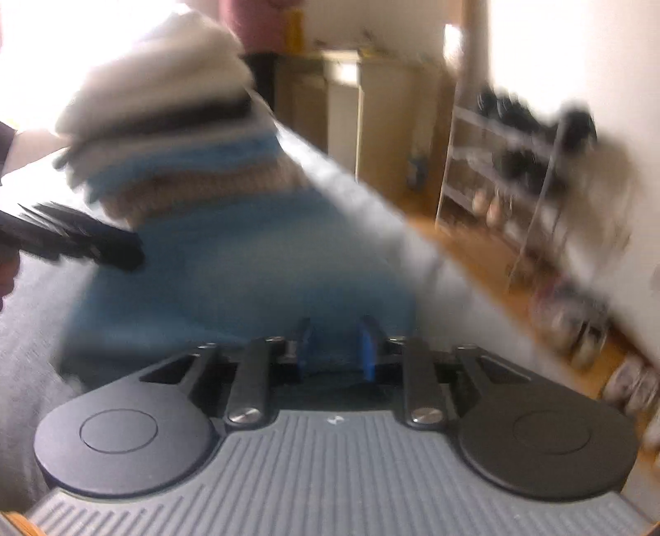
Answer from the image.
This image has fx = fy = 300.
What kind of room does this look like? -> It looks like a bedroom in a home.
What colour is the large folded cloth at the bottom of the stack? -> The large folded cloth at the bottom is blue.
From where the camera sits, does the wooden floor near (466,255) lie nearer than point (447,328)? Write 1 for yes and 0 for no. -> 0
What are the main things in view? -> folded clothes, bed, shoe rack, shoes, cabinet, gripper
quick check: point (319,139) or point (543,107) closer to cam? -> Pretty sure it's point (543,107).
